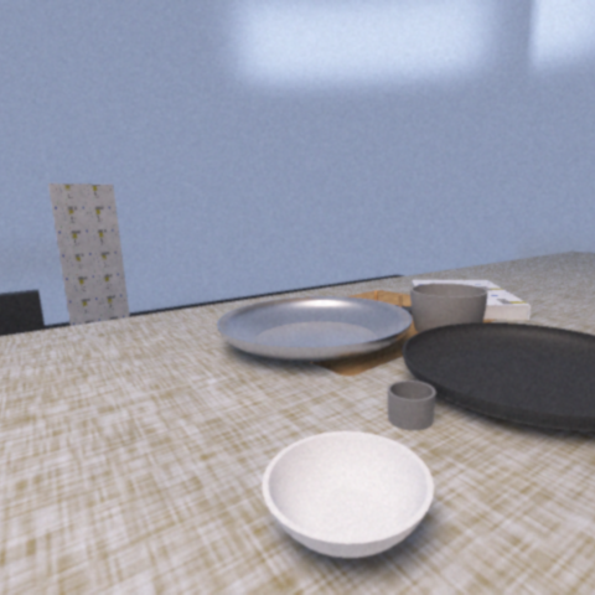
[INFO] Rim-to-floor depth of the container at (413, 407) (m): 0.02 m
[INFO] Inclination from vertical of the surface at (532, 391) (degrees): 90°
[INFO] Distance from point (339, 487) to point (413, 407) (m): 0.10 m
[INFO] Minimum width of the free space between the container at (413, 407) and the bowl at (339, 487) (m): 0.06 m
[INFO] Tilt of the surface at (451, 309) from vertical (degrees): 4°
